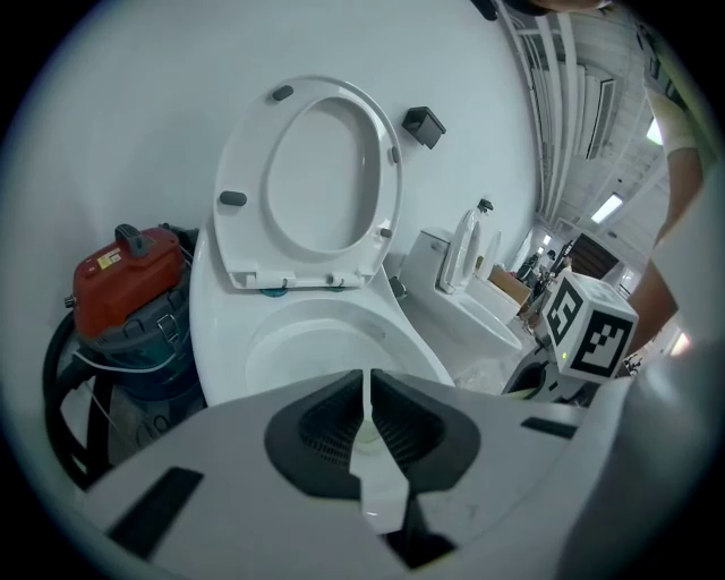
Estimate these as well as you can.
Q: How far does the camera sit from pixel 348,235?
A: 14.6 inches
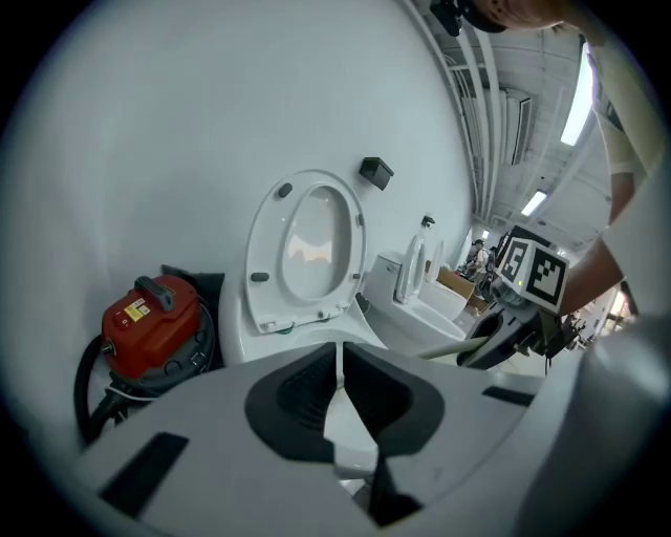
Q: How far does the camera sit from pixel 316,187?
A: 13.9 inches
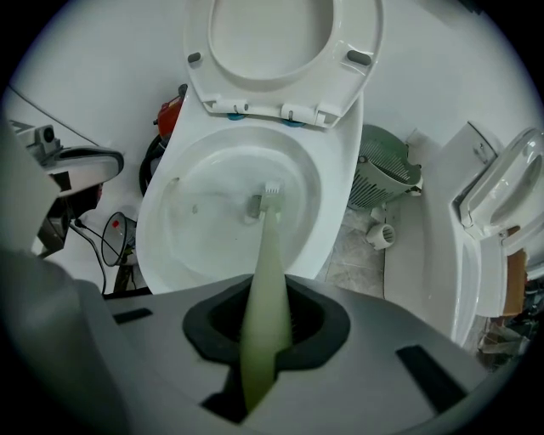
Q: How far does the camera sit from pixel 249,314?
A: 2.6 inches
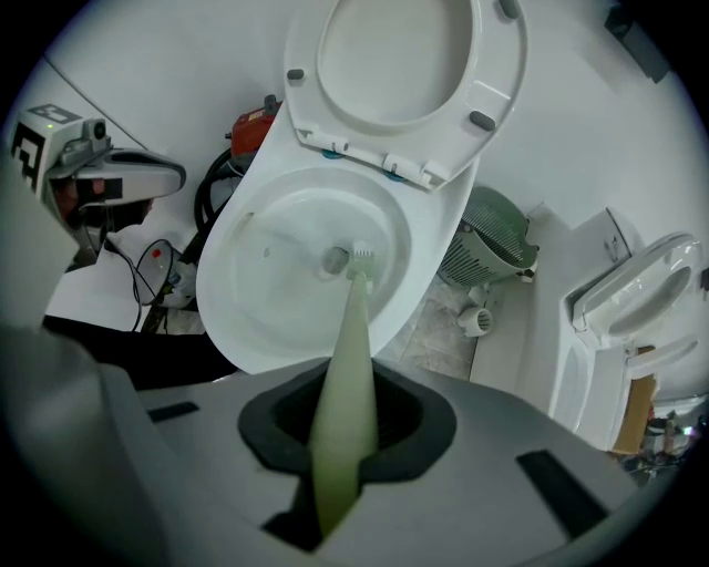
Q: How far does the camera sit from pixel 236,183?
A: 25.3 inches
